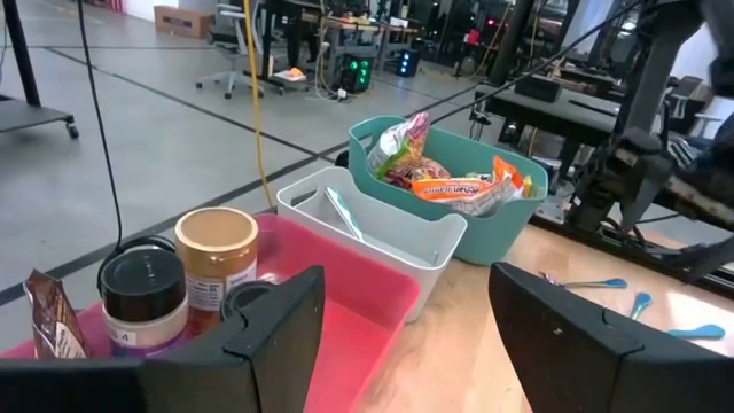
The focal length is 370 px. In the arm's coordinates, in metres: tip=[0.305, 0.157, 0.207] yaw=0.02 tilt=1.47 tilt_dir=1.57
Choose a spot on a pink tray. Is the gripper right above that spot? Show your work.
Pink tray: pixel (371, 291)
Going straight down, the gripper lands: below the image
Error right in the image ≈ 0.023 m
Error up in the image ≈ 0.205 m
Image right, in the arm's axes = (cos(yaw), sin(yaw)) = (cos(0.02), sin(0.02)) = (1.000, 0.020)
Image up, in the arm's axes = (-sin(yaw), cos(yaw)) = (-0.020, 1.000)
Move = error right * image right + error up * image up = 0.023 * (1.000, 0.020) + 0.205 * (-0.020, 1.000) = (0.019, 0.205) m
Goal = tip + move = (0.305, 0.157) + (0.019, 0.205) = (0.324, 0.362) m
Length of the move = sqrt(0.019^2 + 0.205^2) = 0.206 m
Lined up (within 0.02 m)? 0.206 >= 0.02, so no
